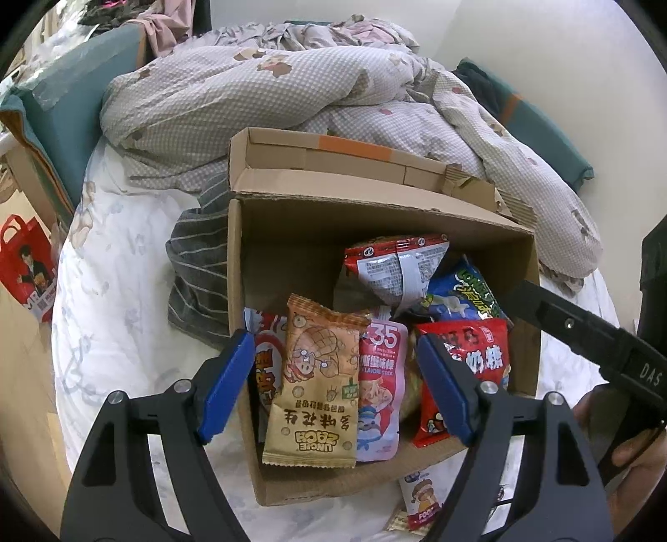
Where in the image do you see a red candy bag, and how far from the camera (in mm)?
(491,340), 182 mm

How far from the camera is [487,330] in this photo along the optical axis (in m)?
0.188

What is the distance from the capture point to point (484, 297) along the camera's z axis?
0.748 feet

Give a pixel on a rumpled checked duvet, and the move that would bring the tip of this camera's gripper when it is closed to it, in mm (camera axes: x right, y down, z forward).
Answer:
(270, 84), offset (-79, -261, 120)

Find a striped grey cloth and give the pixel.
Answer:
[200, 267]

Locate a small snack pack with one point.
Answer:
(420,500)

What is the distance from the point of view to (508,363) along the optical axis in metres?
0.177

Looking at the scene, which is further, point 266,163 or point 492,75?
point 492,75

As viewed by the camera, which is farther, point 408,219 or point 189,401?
point 408,219

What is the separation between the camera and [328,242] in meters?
0.215

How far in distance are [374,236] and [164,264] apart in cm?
22.3

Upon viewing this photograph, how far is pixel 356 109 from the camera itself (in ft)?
1.237

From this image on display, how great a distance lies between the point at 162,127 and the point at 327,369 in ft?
1.129

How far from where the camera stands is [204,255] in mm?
204

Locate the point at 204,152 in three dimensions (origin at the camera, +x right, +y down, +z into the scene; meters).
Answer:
(-0.176, -0.155, 0.288)

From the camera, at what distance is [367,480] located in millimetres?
126

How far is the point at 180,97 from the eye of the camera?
23.5 centimetres

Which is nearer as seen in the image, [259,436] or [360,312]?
[259,436]

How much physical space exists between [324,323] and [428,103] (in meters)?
0.615

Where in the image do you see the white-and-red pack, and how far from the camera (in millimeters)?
(396, 267), 168 millimeters

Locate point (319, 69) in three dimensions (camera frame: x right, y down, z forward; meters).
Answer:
(-0.021, -0.266, 0.269)

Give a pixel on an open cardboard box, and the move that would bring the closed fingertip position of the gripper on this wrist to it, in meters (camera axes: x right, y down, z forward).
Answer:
(287,249), offset (-0.041, -0.050, 0.091)

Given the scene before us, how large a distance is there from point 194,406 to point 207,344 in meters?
0.172
